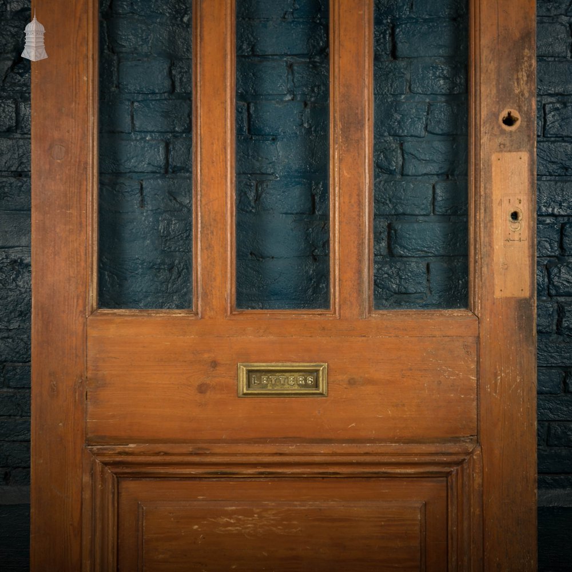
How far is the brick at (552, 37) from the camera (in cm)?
140.6
